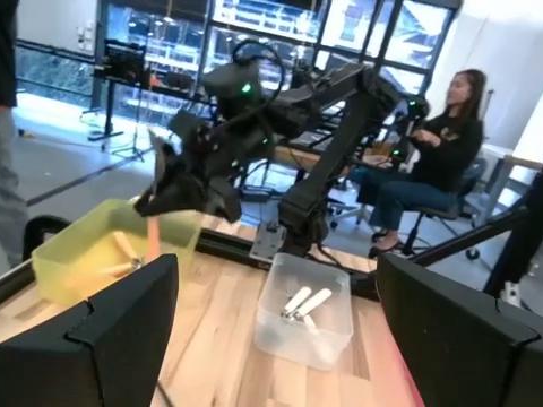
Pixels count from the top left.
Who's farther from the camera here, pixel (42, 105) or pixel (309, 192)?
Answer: pixel (42, 105)
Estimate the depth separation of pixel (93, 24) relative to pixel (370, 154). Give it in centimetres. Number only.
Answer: 169
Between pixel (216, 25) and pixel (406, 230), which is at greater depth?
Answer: pixel (216, 25)
